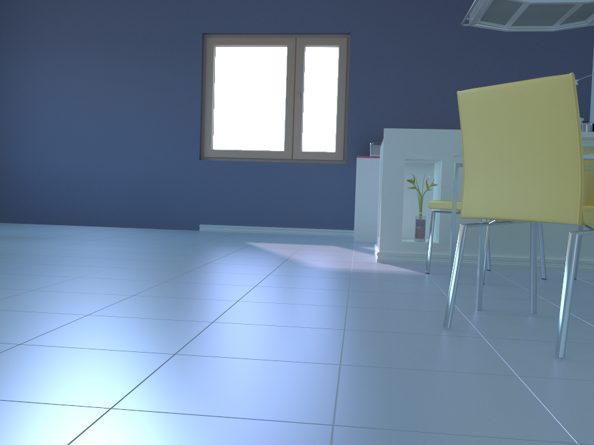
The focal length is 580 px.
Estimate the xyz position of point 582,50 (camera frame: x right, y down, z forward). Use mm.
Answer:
(2649, -1598, 5372)

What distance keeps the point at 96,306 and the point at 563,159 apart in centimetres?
146

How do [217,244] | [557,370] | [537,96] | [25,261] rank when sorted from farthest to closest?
[217,244] → [25,261] → [537,96] → [557,370]

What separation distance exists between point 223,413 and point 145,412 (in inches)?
5.2

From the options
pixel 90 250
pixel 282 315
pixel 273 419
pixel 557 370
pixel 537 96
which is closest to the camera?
pixel 273 419

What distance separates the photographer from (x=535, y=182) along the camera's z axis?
4.96ft

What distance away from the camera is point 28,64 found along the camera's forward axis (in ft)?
19.6

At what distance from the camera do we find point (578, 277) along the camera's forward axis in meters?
3.04

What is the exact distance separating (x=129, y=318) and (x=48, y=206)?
479 centimetres

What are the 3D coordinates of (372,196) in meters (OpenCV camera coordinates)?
(0.66, -0.23, 5.04)

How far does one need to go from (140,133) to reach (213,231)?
4.08 feet

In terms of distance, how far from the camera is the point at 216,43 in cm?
578

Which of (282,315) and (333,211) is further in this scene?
(333,211)

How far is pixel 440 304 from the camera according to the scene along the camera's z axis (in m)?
2.13

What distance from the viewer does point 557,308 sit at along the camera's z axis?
213 centimetres

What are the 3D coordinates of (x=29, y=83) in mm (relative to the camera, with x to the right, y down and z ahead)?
(-2767, -1439, 5968)

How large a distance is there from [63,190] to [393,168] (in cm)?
392

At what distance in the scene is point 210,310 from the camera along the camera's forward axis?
1875 mm

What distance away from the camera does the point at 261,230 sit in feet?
18.9

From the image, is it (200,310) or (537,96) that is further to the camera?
(200,310)

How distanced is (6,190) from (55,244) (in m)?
2.57

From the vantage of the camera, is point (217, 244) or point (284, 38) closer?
point (217, 244)

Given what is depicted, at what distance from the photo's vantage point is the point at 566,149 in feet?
4.74
